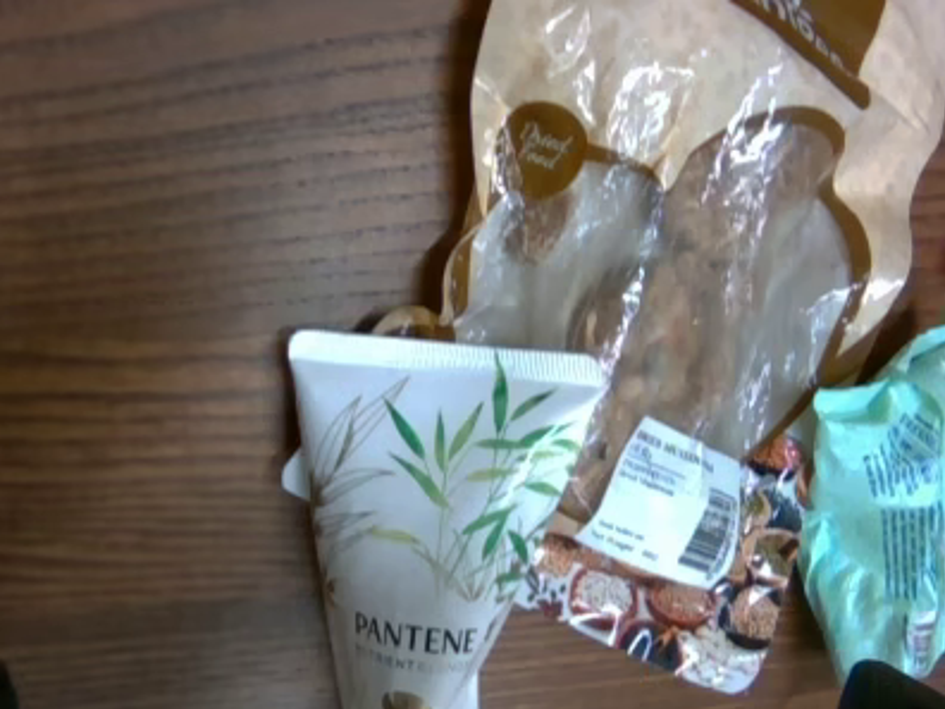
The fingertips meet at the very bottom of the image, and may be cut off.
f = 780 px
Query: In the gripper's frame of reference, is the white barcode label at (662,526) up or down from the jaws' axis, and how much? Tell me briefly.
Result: You'd move 48 millimeters down.
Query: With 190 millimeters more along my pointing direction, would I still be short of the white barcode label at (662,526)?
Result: nope
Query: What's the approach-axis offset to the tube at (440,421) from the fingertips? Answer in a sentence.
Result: Along the gripper's pointing direction, the tube at (440,421) lies ahead of the fingertips by 110 millimeters.
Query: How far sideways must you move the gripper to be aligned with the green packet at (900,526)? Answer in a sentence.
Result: To line the gripper up with the green packet at (900,526), it needs to move 152 millimeters to the right.
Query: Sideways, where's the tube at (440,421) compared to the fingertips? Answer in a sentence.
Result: Taken left-right from the claw, the tube at (440,421) is located 7 millimeters to the right.
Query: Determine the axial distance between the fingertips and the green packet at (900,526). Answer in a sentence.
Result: Counting only the direction the gripper points, the green packet at (900,526) is ahead of the jaw tips by 131 millimeters.
